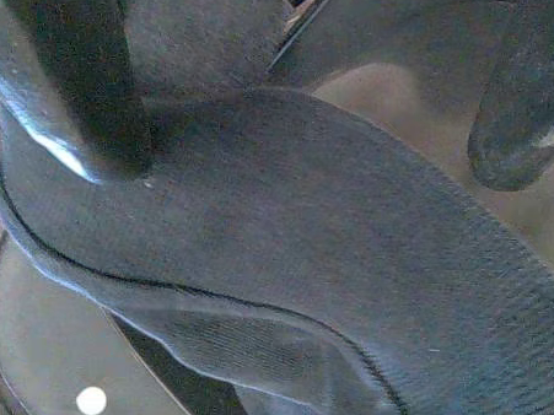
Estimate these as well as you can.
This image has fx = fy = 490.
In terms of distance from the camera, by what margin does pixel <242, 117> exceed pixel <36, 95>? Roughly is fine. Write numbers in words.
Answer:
forty millimetres
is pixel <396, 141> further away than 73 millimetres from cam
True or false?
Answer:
true
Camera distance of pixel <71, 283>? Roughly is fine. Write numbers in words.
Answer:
one hundred twenty-two millimetres
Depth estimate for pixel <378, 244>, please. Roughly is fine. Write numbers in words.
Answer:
one hundred six millimetres
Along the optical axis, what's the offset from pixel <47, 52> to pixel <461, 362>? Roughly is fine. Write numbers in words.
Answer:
thirty-eight millimetres
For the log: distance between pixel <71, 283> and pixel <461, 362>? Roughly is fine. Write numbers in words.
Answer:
ninety-one millimetres
